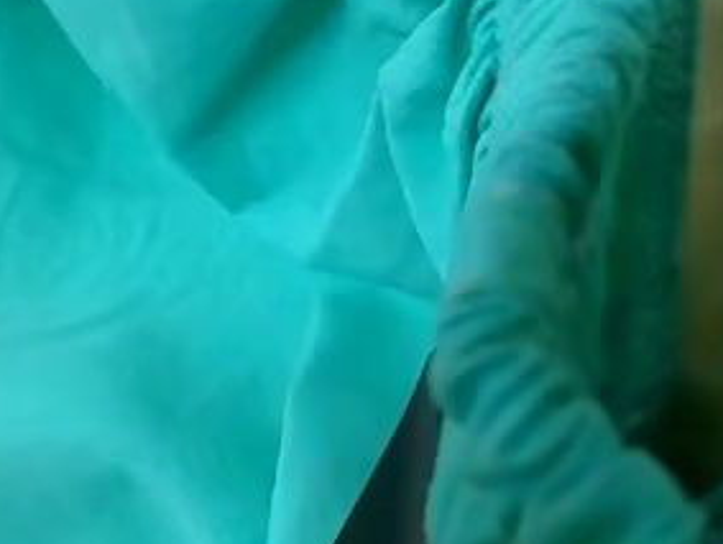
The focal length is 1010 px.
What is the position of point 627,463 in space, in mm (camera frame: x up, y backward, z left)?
(-11, -59, -16)

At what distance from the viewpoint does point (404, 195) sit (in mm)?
96

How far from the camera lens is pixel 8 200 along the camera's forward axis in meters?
0.124

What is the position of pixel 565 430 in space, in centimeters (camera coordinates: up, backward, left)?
(-0.9, -5.9, -1.2)

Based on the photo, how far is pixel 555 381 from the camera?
0.198 ft

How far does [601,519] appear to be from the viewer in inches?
2.23

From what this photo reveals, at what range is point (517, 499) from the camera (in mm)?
59

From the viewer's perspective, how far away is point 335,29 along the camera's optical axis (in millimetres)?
104

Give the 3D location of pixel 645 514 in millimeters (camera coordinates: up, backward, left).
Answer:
(-14, -57, -16)

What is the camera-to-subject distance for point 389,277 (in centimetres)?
10.1

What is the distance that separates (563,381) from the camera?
0.198ft

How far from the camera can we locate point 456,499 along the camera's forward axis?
0.200ft
